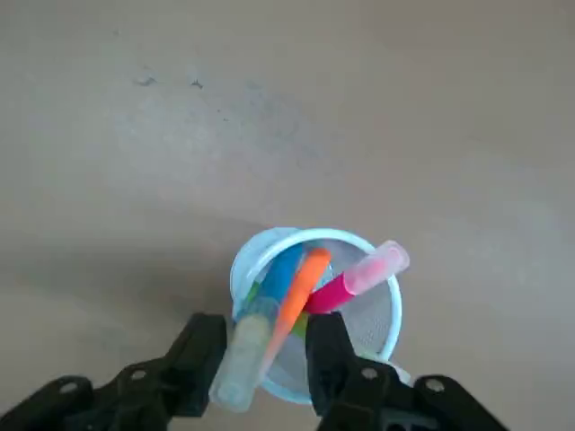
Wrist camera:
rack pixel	Not in the image.
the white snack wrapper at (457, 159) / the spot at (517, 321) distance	Not found.
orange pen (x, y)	(296, 300)
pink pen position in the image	(360, 274)
